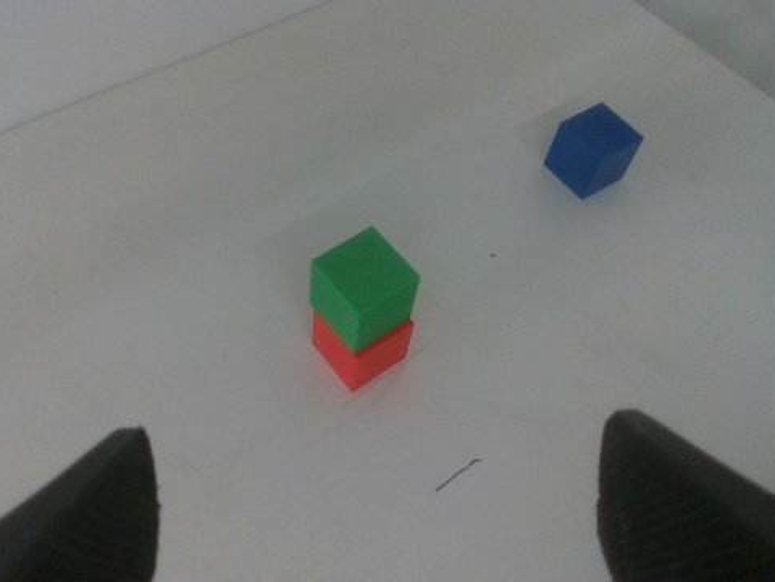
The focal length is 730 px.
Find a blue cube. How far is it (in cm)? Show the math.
Position in the image: (596, 143)
Edge pixels: (564, 181), (619, 116)
Apparent span = √((619 − 564)² + (181 − 116)²) = 85 px
Physical span ≈ 7.0 cm
Distance from the camera = focal length × physical span ÷ apparent span = 730 × 7.0 ÷ 85 = 60.1 cm
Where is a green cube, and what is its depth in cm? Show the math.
Position in the image: (364, 277)
Edge pixels: (331, 251), (395, 325)
Apparent span = √((395 − 331)² + (325 − 251)²) = 98 px
Physical span ≈ 6.5 cm
Distance from the camera = focal length × physical span ÷ apparent span = 730 × 6.5 ÷ 98 = 48.4 cm
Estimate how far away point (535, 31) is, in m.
0.778
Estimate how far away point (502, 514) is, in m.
0.483
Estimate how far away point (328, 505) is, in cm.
48.2
